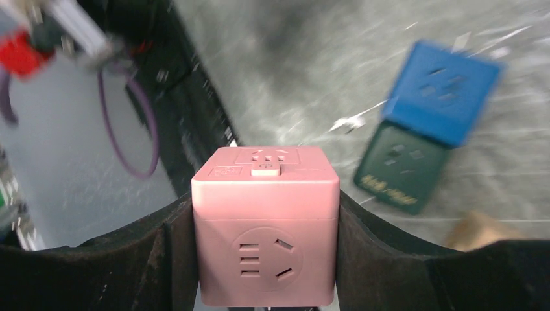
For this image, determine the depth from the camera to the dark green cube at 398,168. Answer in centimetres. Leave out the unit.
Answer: 21.2
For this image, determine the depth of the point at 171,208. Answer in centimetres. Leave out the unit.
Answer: 10.6
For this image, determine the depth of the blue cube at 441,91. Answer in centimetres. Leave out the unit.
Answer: 19.2
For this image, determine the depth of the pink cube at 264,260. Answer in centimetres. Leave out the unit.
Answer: 11.0
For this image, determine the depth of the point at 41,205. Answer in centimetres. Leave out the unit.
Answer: 53.4
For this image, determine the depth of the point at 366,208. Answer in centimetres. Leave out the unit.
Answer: 28.4
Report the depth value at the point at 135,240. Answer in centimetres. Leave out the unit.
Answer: 7.5
